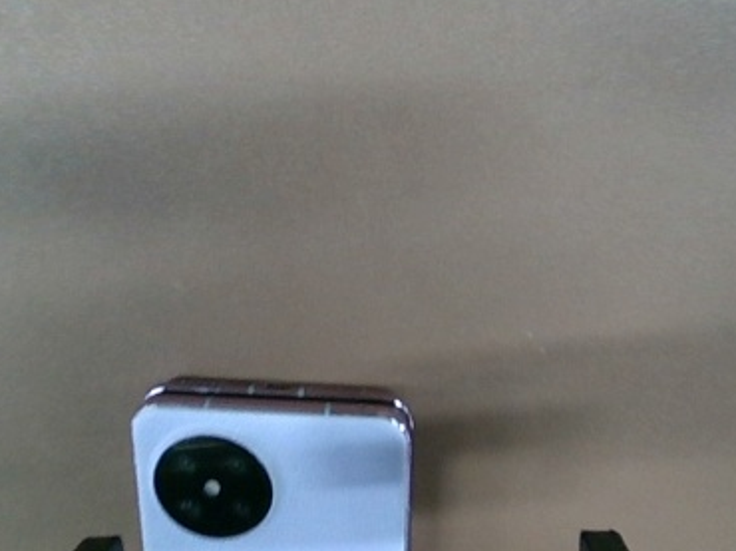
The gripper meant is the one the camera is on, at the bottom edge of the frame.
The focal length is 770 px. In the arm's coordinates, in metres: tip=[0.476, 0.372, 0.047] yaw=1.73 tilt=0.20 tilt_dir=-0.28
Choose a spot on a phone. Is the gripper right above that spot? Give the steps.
Phone: at (273, 484)
Spot straight below the gripper: (371, 466)
Gap right in the picture ≈ -0.026 m
Gap up in the picture ≈ -0.007 m
Picture right, in the arm's axes = (cos(yaw), sin(yaw)) = (cos(1.73), sin(1.73)) = (-0.159, 0.987)
Picture up, in the arm's axes = (-sin(yaw), cos(yaw)) = (-0.987, -0.159)
Move = gap right × picture right + gap up × picture up = -0.026 × (-0.159, 0.987) + (-0.007) × (-0.987, -0.159) = (0.011, -0.025) m
Target = tip + move = (0.476, 0.372) + (0.011, -0.025) = (0.487, 0.347) m
Distance to move = √(0.011² + (-0.025)²) = 0.027 m
Lined up (within 0.02 m)? 0.027 ≥ 0.02, so no
